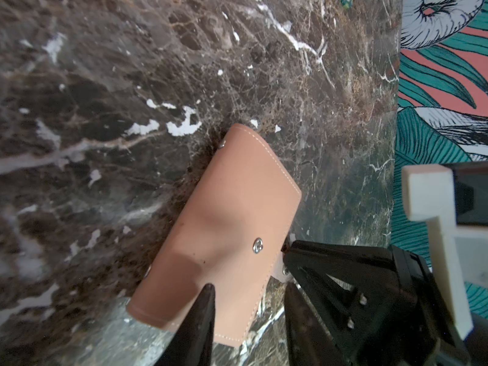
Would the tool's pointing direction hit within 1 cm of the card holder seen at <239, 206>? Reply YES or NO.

NO

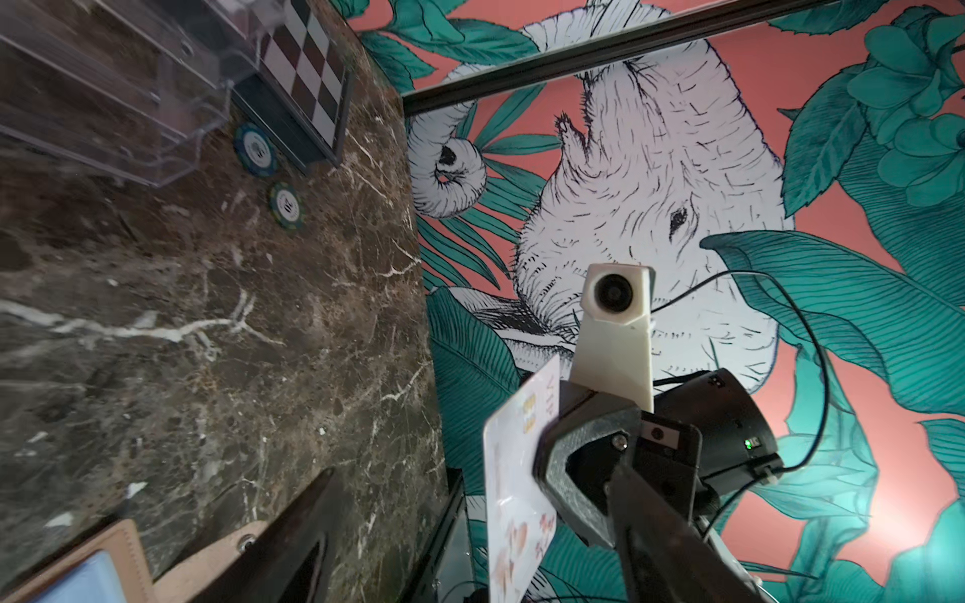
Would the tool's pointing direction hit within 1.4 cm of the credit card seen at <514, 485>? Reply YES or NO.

NO

